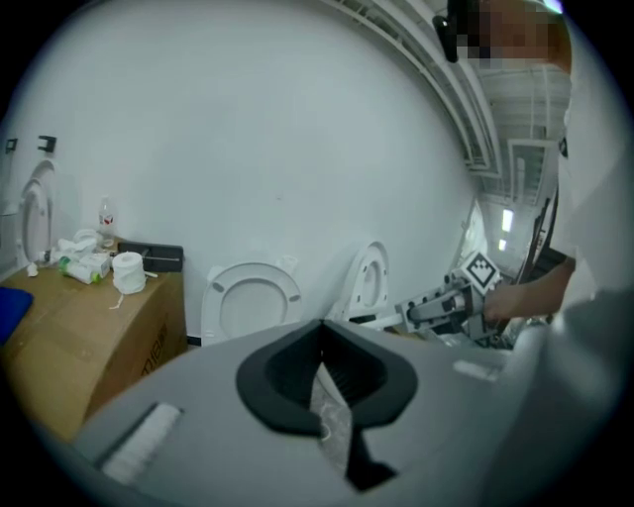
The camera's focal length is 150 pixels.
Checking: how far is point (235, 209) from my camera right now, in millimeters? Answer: Somewhere near 650 millimetres.
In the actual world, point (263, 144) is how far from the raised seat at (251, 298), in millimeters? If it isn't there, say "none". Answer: Roughly 700 millimetres in a straight line.
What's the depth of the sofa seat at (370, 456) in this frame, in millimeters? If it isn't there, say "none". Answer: none
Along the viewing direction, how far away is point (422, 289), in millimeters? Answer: That's 1746 millimetres.
